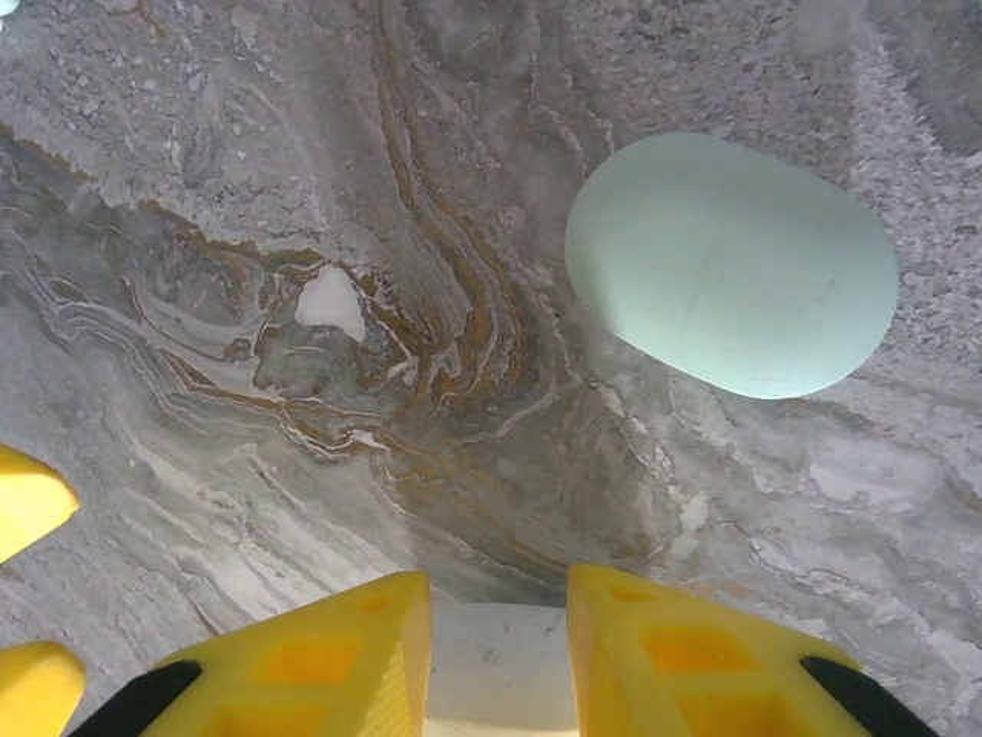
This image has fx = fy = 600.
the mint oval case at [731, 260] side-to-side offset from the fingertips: 4 cm to the right
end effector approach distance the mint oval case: 3 cm
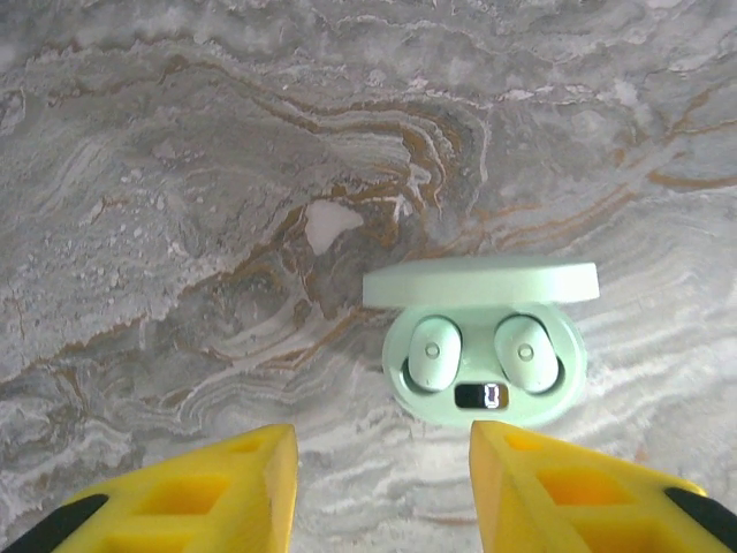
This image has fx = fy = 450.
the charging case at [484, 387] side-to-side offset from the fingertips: 3 cm to the right
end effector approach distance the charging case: 4 cm
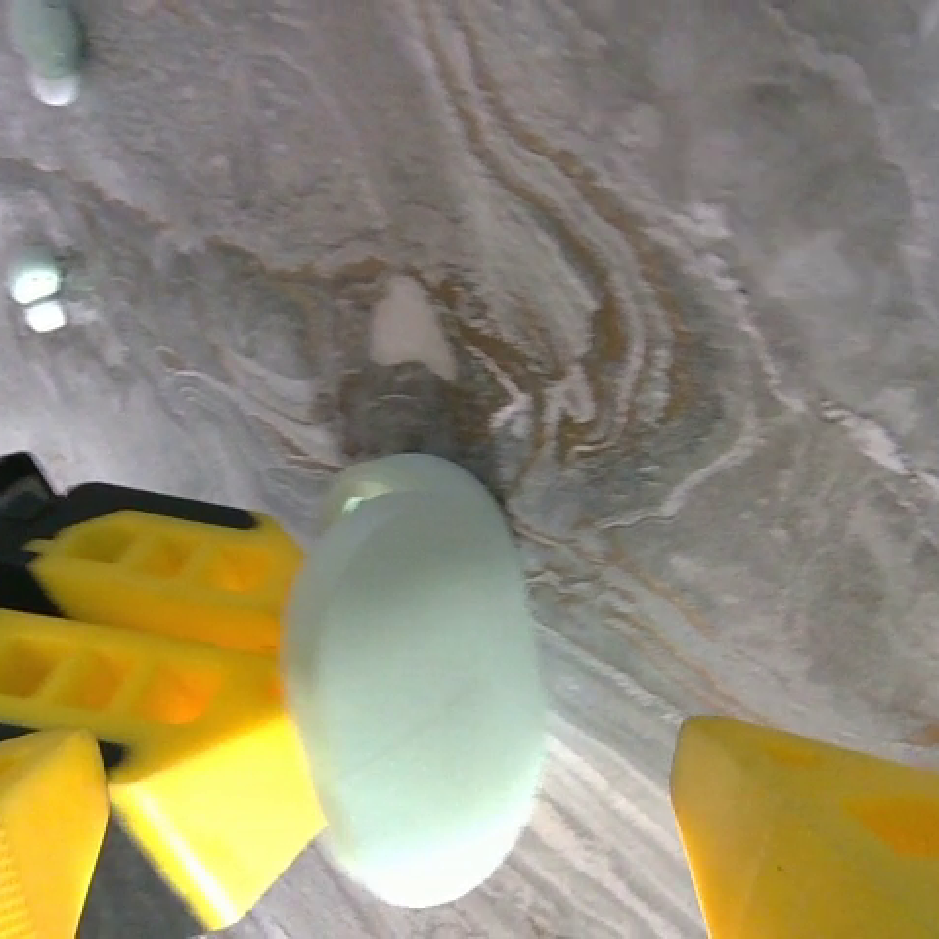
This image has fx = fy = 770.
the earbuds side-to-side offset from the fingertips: 11 cm to the left
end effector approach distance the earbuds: 18 cm
